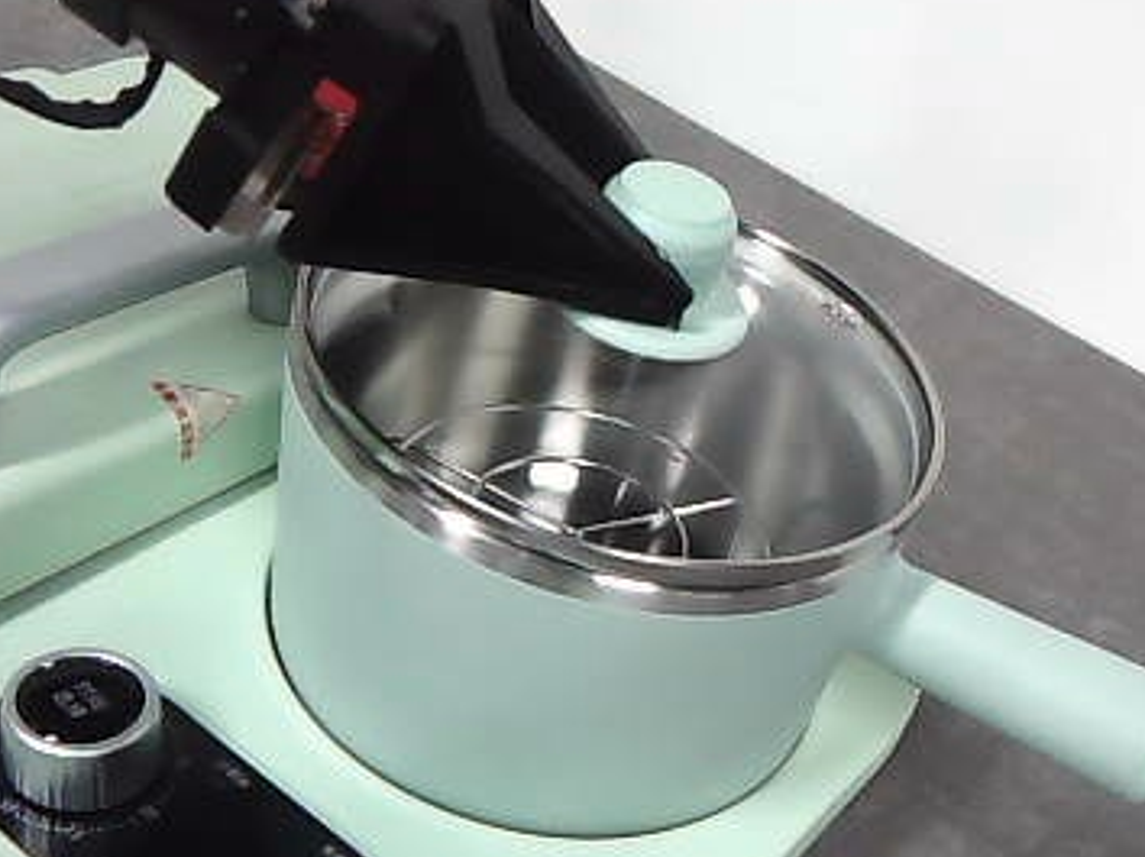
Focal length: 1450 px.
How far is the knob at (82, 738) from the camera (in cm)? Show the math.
True size ~ 3.6 cm
Edge pixels: (82, 651), (82, 810)
Apparent size = 810 - 651 = 159 px
Depth = focal length * true size / apparent size = 1450 * 3.6 / 159 = 32.8 cm
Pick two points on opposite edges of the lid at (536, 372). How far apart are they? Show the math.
True size ~ 15.1 cm
Edge pixels: (304, 367), (928, 383)
Apparent size = sqrt((928 - 304)**2 + (383 - 367)**2) = 624 px
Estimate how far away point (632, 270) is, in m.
0.312
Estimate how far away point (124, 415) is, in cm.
37.4
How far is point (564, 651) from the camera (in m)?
0.311
